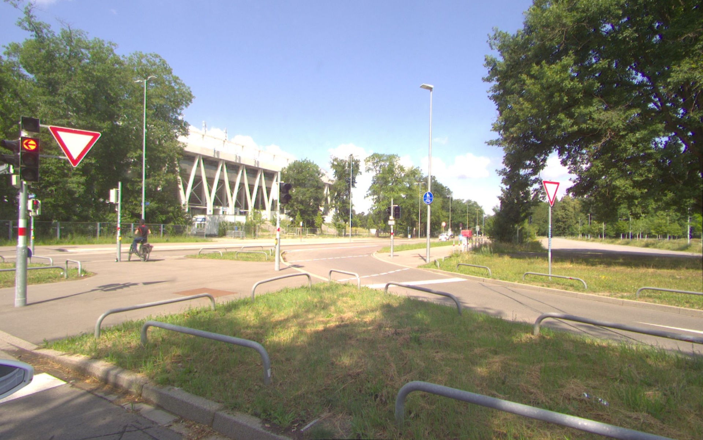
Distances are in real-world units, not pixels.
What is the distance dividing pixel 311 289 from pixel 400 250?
2276 centimetres

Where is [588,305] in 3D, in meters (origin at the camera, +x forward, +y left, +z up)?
(8.00, -5.26, -1.69)

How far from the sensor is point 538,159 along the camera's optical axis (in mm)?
17510

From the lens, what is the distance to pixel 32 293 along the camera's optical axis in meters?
8.02

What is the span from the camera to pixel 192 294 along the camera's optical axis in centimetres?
824

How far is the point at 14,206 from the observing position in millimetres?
34913

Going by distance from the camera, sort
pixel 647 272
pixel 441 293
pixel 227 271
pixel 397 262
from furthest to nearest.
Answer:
pixel 397 262 → pixel 647 272 → pixel 227 271 → pixel 441 293

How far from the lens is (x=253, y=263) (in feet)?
51.8

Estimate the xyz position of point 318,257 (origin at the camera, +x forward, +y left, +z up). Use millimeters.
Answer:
(20880, 1941, -1746)

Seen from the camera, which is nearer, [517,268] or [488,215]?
[517,268]

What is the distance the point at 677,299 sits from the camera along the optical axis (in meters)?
8.25

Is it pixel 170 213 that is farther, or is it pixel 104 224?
pixel 170 213

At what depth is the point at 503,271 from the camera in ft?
43.9

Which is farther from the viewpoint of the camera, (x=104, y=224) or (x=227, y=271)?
(x=104, y=224)

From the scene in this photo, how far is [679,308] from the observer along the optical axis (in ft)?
24.7

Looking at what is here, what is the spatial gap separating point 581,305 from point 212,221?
217 feet

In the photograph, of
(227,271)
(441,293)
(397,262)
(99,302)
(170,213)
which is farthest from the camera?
(170,213)

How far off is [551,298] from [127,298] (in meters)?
9.75

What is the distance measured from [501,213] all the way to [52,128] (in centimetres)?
3118

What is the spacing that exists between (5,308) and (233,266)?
7.57 meters

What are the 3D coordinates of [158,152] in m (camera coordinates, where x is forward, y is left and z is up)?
(44.16, 23.74, 8.77)

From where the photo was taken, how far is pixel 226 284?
9659 millimetres

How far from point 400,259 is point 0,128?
43.9 m
